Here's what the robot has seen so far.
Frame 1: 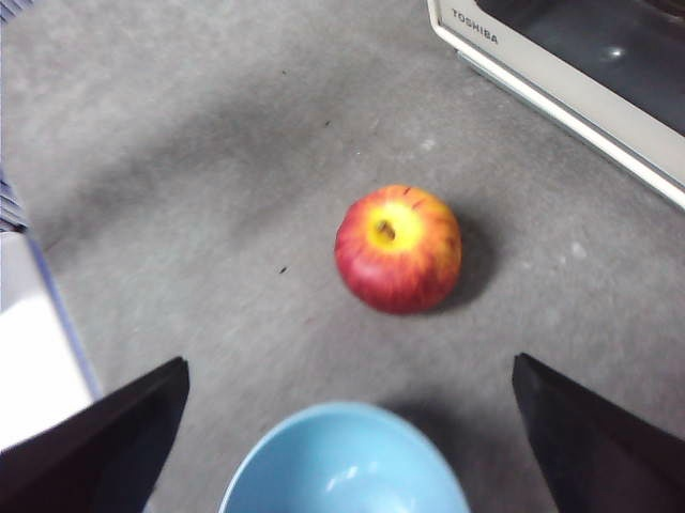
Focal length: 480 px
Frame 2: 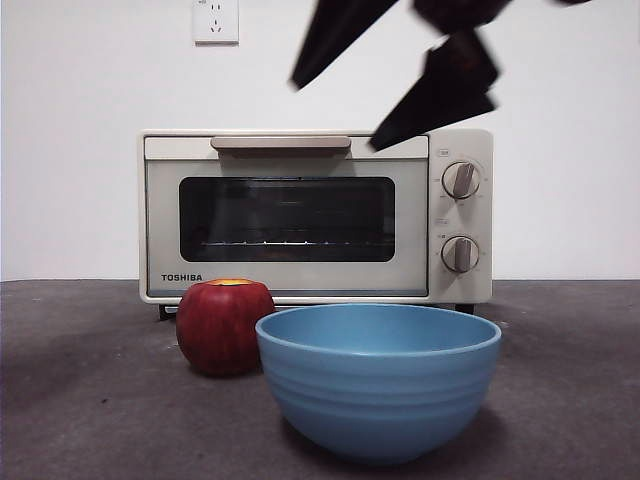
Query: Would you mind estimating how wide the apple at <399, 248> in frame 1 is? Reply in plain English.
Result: 70 mm wide.
